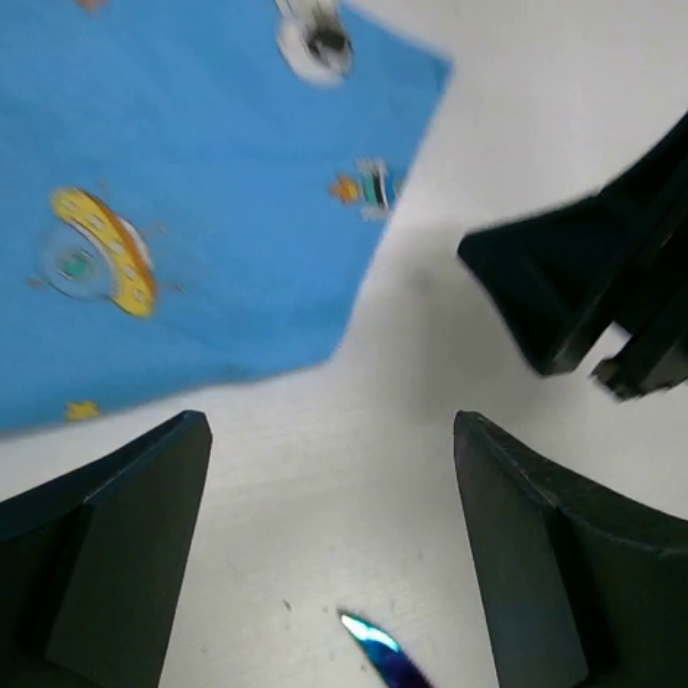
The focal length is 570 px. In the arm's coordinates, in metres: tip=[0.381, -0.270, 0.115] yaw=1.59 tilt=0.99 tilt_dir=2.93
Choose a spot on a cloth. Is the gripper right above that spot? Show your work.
Cloth: at (138, 193)
Going straight down, the gripper lands at: (260, 412)
Gap right in the image ≈ -0.050 m
Gap up in the image ≈ 0.091 m
Image right, in the arm's axes = (cos(yaw), sin(yaw)) = (cos(1.59), sin(1.59)) = (-0.019, 1.000)
Image up, in the arm's axes = (-sin(yaw), cos(yaw)) = (-1.000, -0.019)
Move = gap right × image right + gap up × image up = -0.050 × (-0.019, 1.000) + 0.091 × (-1.000, -0.019) = (-0.090, -0.052) m
Target = tip + move = (0.381, -0.270) + (-0.090, -0.052) = (0.291, -0.322) m
Distance to move = √((-0.090)² + (-0.052)²) = 0.104 m
Lined up (within 0.02 m)? 0.104 ≥ 0.02, so no
